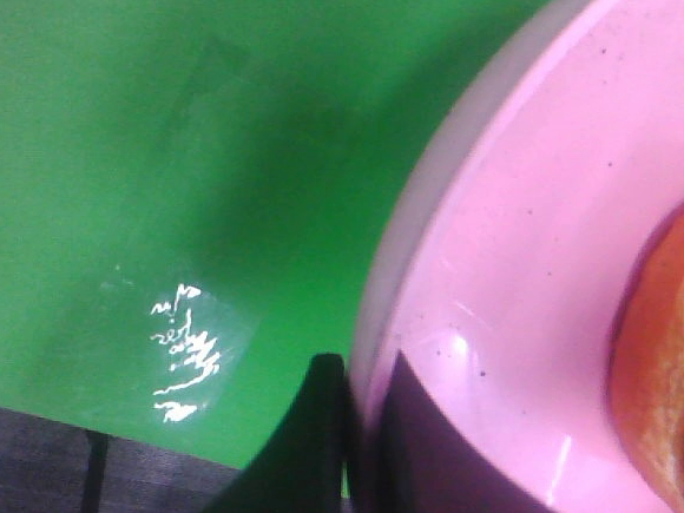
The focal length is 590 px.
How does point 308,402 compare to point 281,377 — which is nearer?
point 308,402

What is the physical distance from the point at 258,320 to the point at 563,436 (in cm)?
9.9

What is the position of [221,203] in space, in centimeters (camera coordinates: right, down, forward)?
(-3.7, -1.6, 18.0)

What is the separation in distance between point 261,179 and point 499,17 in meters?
0.10

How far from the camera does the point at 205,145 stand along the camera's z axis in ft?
0.57

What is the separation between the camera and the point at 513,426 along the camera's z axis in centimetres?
14.4

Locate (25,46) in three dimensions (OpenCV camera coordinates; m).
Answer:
(-0.079, -0.052, 0.147)

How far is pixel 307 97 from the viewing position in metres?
0.18

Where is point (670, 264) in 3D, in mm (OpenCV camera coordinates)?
(80, 2, 144)

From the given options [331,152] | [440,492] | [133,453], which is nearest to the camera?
[440,492]

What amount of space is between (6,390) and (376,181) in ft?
0.42

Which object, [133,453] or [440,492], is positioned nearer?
[440,492]

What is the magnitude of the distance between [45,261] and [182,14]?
78 mm

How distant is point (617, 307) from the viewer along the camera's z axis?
150mm

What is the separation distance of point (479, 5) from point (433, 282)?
117 mm

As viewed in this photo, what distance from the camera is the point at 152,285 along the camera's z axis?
180 mm

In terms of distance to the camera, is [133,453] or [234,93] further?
[133,453]

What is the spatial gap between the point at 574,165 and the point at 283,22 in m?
0.09

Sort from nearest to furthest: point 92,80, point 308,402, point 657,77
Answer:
1. point 308,402
2. point 657,77
3. point 92,80

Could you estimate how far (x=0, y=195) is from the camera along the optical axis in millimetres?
157

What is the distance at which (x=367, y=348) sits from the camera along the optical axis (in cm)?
9.9

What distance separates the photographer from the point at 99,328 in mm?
178

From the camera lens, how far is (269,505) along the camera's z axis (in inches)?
2.66
